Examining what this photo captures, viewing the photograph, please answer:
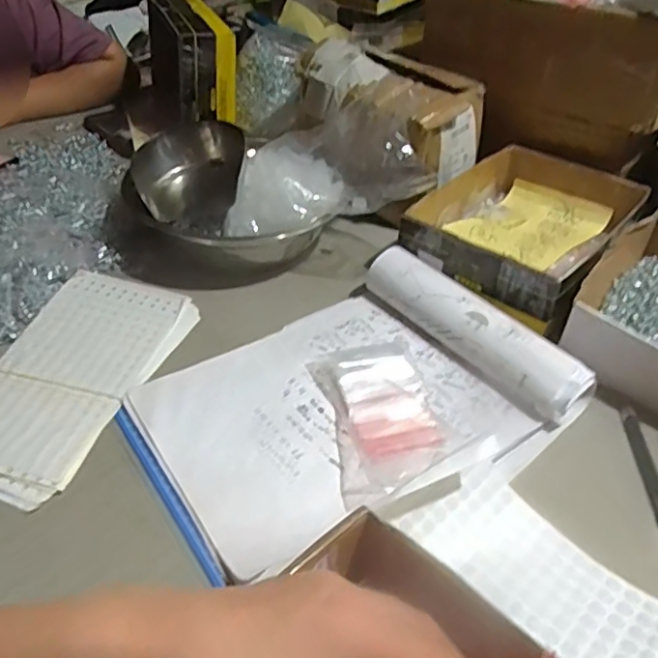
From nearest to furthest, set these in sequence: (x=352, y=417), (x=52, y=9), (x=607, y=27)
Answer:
1. (x=352, y=417)
2. (x=607, y=27)
3. (x=52, y=9)

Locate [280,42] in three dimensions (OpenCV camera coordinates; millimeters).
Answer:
(-72, -430, 902)

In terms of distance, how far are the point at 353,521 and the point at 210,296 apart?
33.7 cm

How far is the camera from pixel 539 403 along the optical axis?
1.685 ft

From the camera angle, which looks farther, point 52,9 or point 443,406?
point 52,9

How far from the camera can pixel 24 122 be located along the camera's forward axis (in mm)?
971

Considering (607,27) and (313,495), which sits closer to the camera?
(313,495)

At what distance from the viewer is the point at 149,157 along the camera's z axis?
2.326 feet

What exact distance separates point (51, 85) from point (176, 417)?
0.741 metres

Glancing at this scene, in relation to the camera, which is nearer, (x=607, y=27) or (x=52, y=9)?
(x=607, y=27)

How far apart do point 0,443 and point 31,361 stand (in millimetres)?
92

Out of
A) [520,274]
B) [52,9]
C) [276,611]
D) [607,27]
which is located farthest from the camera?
[52,9]

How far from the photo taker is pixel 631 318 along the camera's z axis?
0.637 metres

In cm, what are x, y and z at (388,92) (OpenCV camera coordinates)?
(6.7, -26.7, 68.9)

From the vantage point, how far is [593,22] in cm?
68.8

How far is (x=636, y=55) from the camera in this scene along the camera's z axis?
68.2 cm

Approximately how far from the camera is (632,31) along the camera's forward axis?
669 millimetres

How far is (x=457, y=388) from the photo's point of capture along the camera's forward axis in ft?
1.772

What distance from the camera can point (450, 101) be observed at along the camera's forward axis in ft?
2.222

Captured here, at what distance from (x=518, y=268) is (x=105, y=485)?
1.314 feet

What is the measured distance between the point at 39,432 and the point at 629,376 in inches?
18.99

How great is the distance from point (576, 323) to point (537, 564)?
0.714 feet

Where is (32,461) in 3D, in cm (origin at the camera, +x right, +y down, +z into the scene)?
(-22.2, 9.9, 45.9)
